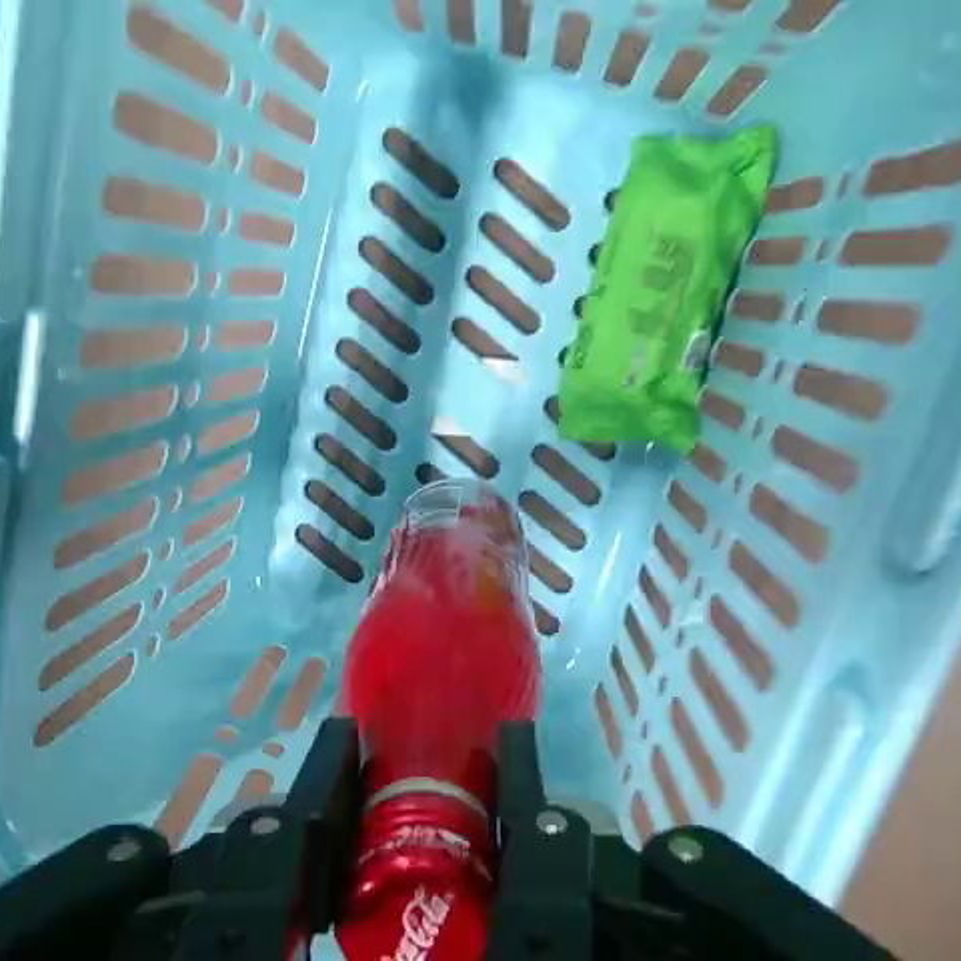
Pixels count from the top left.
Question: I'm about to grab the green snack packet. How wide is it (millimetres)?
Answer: 46 millimeters or so.

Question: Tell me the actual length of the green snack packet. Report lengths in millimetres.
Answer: Around 116 millimeters long.

